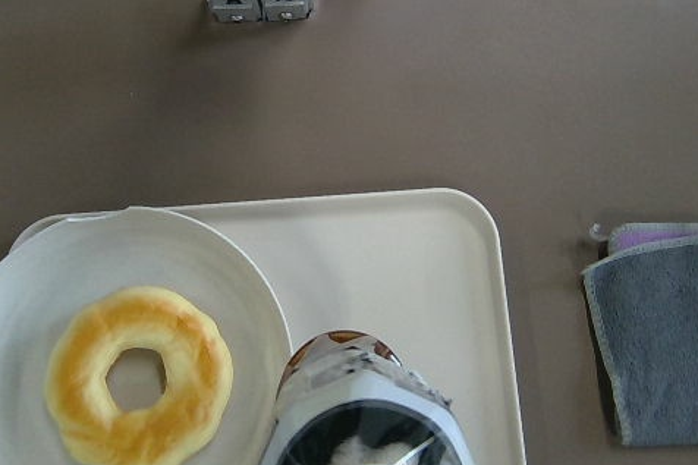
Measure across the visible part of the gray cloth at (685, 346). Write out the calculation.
Real size ~ 12.6 cm
Endpoints: (684, 224), (686, 443)
Size in the image = sqrt((686 - 684)**2 + (443 - 224)**2) = 219 px
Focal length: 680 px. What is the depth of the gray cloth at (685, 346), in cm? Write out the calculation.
Depth = focal length * real size / size in the image = 680 * 12.6 / 219 = 39.1 cm
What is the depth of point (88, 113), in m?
0.453
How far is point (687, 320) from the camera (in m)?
0.403
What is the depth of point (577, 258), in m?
0.421
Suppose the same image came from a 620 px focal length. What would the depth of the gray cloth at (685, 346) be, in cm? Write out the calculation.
Depth = focal length * real size / size in the image = 620 * 12.6 / 219 = 35.7 cm
